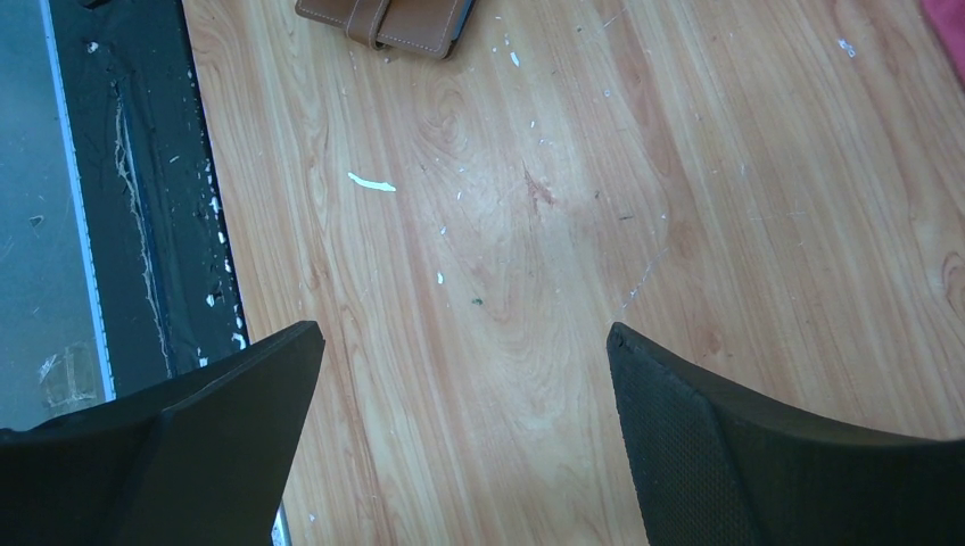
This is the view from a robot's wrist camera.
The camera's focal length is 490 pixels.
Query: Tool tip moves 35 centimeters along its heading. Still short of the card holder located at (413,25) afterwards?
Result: no
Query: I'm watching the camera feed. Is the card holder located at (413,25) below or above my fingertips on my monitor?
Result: above
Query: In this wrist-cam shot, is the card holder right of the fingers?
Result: no
